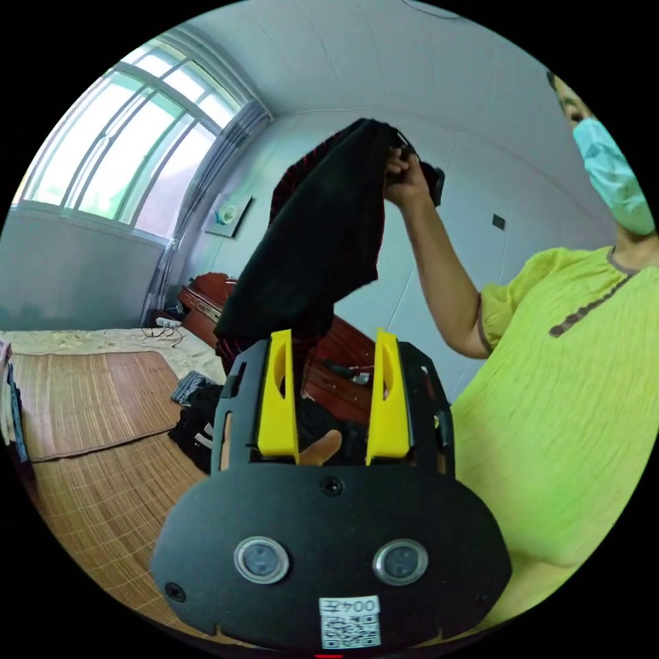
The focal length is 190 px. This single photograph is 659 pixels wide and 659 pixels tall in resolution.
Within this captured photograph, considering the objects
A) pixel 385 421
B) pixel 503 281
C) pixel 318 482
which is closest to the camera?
pixel 318 482

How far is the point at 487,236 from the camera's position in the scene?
1.27 metres

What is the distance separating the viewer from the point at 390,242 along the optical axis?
154.9 centimetres

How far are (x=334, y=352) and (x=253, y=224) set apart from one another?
5.846 ft

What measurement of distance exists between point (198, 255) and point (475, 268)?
3.18m

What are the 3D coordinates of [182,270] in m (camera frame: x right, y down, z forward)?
(-2.138, -0.928, 2.180)

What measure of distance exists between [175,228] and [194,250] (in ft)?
1.39

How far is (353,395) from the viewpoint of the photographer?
1.34m

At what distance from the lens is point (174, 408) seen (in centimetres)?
72.8

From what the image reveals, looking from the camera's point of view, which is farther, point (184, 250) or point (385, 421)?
point (184, 250)

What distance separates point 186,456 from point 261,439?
0.73 metres

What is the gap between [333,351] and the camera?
1514 millimetres

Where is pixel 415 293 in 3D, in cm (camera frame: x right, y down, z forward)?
(69.4, -35.5, 151.3)

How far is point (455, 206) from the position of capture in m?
1.32

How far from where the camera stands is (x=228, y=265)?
2.04 meters

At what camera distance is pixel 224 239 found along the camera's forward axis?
6.698ft

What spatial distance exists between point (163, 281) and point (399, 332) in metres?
2.92

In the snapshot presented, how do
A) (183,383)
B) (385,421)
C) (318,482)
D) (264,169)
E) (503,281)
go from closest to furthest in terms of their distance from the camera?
(318,482) → (385,421) → (183,383) → (503,281) → (264,169)

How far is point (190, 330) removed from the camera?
1.65 metres

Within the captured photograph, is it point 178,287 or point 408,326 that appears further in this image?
point 178,287

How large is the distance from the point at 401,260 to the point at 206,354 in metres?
1.81

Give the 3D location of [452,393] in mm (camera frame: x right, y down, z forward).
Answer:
(1021, 491, 1435)

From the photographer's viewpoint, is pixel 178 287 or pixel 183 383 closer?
pixel 183 383
